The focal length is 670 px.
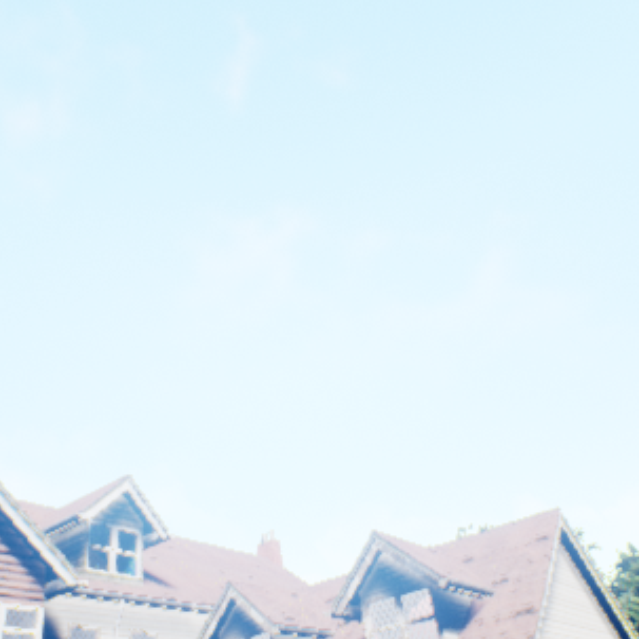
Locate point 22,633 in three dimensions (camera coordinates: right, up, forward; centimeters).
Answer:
(-729, -772, 1565)

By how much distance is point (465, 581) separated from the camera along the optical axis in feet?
51.4

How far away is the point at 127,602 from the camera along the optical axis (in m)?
18.3

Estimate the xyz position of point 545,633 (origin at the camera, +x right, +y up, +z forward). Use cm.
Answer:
(540, -760, 1564)

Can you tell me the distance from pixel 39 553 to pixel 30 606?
48.4 inches

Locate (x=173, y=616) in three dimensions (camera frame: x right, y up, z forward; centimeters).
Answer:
(-442, -903, 1947)

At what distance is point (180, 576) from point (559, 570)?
1219cm

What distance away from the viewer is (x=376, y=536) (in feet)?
53.3

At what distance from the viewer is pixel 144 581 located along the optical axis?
19986 mm

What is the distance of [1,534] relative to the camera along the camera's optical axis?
15.3 m

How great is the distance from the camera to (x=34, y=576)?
15411 mm

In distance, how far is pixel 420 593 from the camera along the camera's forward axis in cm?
1809

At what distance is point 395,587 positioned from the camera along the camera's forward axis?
52.5 ft

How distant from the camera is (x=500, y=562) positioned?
17.8 meters
